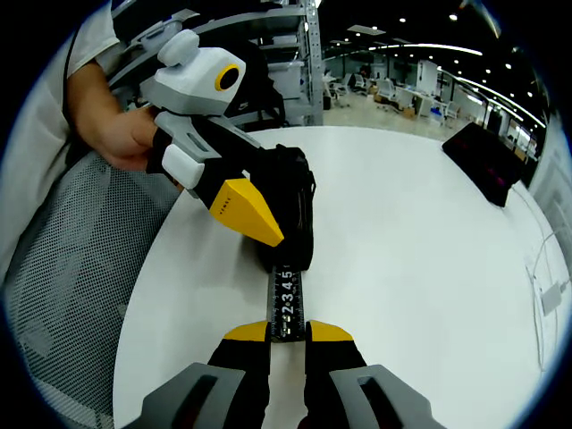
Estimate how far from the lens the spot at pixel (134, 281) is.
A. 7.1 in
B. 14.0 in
A.
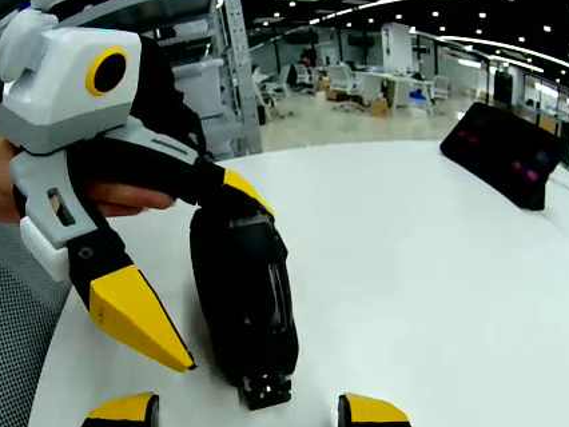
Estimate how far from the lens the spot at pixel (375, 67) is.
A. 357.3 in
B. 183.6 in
B.
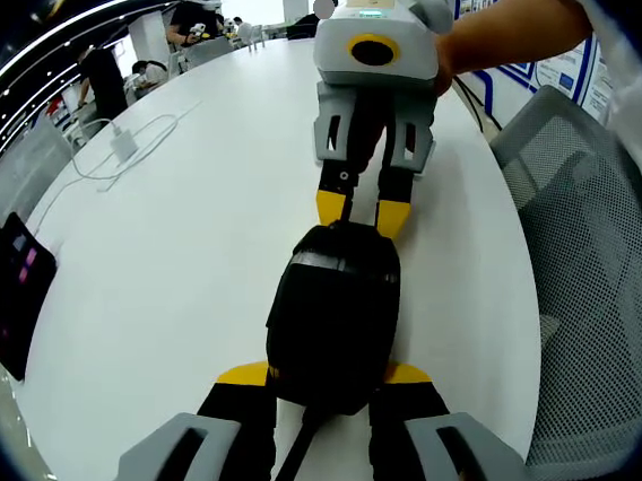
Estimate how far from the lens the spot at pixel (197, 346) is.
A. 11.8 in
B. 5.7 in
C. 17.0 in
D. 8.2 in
B.
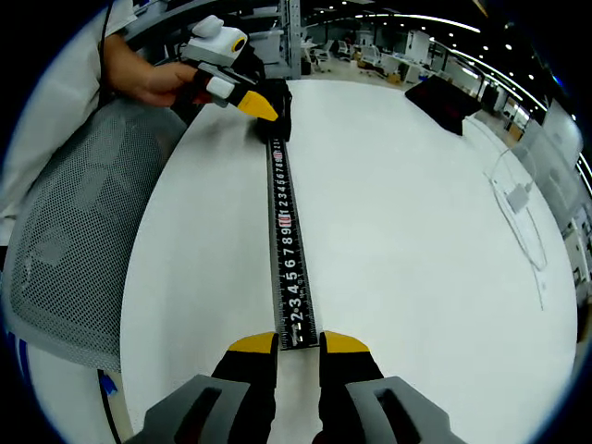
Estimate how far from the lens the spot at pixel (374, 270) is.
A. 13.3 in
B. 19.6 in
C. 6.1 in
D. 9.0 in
C.
